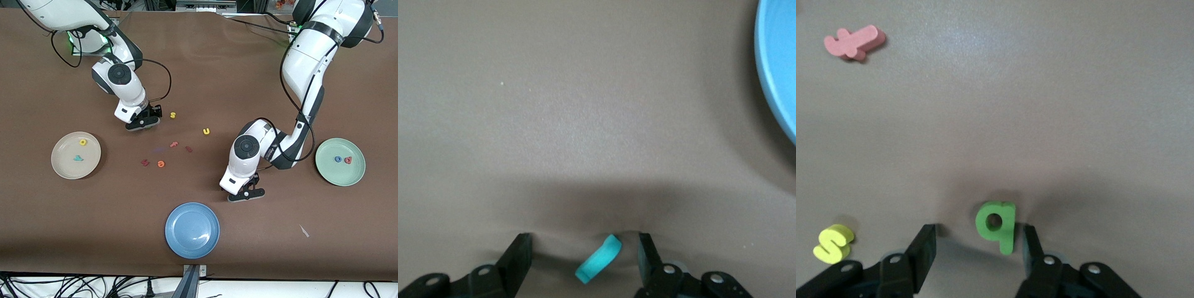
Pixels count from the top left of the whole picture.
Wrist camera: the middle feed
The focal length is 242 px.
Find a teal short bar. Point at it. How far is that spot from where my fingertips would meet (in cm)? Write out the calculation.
Where the fingertips would meet: pixel (583, 242), depth ≈ 16.4 cm
Teal short bar: pixel (599, 257), depth ≈ 14.1 cm
Forward = object depth − fingertip depth = 14.1 − 16.4 = -2.3 cm
Right of the fingertips ≈ 1.0 cm
Down from the fingertips ≈ 0.0 cm
Distance = √(forward² + right² + down²) = √((-2.3)² + 1.0² + 0.0²) = 2.5 cm
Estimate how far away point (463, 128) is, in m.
0.16
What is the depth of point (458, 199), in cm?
15.7
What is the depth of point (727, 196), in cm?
15.2
